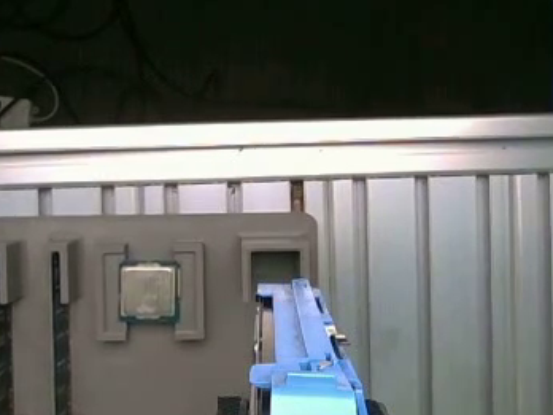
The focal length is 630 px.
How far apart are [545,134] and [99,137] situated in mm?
286

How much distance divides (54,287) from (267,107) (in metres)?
0.910

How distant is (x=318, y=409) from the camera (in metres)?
0.126

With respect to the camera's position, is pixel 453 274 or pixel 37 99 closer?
pixel 453 274

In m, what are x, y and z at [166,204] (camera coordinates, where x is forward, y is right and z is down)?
(0.399, -0.070, -0.002)

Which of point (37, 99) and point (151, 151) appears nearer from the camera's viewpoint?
point (151, 151)

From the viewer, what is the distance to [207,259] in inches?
15.36

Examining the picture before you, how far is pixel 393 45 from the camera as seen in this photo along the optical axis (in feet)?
4.081

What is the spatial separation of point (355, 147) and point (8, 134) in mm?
220

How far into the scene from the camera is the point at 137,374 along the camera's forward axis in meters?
0.394

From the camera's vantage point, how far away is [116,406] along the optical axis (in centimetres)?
39.5

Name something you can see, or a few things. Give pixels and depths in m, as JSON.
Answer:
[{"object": "disk", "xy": [296, 334], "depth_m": 0.183}, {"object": "grey tray", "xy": [156, 404], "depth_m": 0.396}, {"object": "processor chip", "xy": [146, 291], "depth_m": 0.381}]

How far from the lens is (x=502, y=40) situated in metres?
1.254

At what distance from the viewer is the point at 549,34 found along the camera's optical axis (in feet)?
4.125

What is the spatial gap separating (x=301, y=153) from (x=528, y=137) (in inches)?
5.81

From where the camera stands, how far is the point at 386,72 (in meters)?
1.247

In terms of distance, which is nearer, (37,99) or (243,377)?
(243,377)

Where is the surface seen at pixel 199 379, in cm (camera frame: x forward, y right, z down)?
(39.5, -4.8, 10.7)
